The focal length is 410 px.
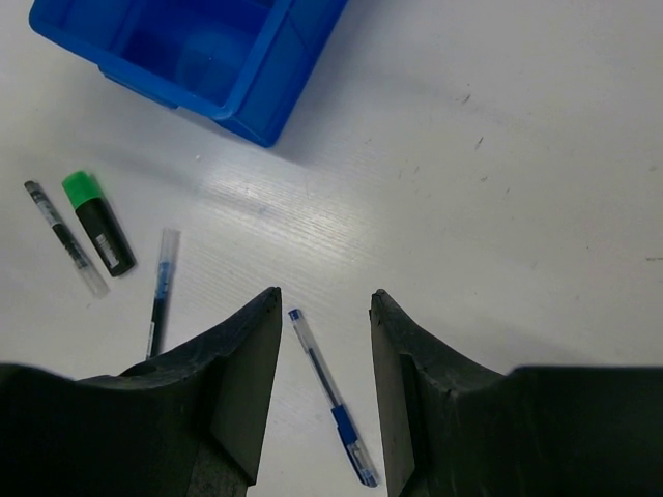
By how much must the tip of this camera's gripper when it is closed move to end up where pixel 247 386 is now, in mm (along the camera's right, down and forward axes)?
(-17, 15, -50)

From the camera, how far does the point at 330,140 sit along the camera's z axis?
341 mm

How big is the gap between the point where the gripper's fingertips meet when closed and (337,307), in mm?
184

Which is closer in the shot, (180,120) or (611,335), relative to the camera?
(611,335)

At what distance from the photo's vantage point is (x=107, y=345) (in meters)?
0.376

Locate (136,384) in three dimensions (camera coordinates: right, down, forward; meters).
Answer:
(-0.031, 0.021, 0.062)

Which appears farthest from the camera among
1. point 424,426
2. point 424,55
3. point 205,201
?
point 205,201

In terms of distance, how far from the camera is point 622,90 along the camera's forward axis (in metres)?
0.296

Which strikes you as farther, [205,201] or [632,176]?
[205,201]

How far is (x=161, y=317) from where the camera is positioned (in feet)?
1.197

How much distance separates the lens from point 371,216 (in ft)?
1.082

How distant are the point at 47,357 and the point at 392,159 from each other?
1.235 ft

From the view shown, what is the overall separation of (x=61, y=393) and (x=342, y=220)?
299 mm

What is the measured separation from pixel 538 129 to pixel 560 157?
2.7cm

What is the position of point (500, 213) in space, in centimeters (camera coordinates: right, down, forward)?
(12.2, -2.4, 30.9)

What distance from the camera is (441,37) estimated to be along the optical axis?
0.327m

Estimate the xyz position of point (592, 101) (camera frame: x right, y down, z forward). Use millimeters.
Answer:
(187, -107, 300)

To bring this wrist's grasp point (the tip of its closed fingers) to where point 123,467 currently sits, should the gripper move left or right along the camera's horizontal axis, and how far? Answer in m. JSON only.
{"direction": "left", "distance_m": 0.022}

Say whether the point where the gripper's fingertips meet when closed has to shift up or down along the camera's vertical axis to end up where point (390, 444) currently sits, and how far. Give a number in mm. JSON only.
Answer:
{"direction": "down", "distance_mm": 27}

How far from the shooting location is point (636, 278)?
28.6 cm

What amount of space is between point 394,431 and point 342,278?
0.245 metres

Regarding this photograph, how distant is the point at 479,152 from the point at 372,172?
0.084 meters

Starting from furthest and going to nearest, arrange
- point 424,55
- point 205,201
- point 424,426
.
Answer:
point 205,201
point 424,55
point 424,426

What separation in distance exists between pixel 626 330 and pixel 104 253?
43.1cm

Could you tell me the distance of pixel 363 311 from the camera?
1.070 feet

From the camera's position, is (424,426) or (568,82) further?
(568,82)

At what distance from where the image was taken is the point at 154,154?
0.377 metres
